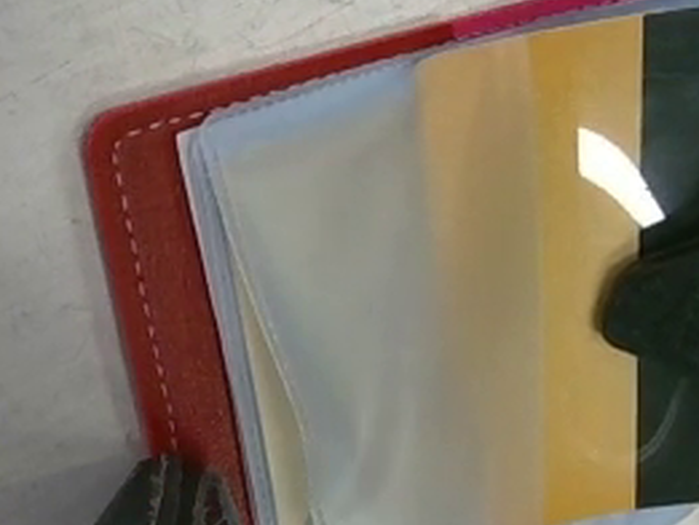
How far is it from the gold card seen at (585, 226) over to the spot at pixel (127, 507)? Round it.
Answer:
0.09 metres
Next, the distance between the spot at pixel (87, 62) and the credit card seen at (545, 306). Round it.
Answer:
0.08 metres
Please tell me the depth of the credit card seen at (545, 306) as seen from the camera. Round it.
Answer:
0.17 metres
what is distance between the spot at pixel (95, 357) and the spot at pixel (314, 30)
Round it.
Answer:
0.05 metres
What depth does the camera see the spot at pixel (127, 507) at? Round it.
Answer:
0.12 metres
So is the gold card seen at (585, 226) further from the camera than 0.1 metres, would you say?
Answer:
Yes
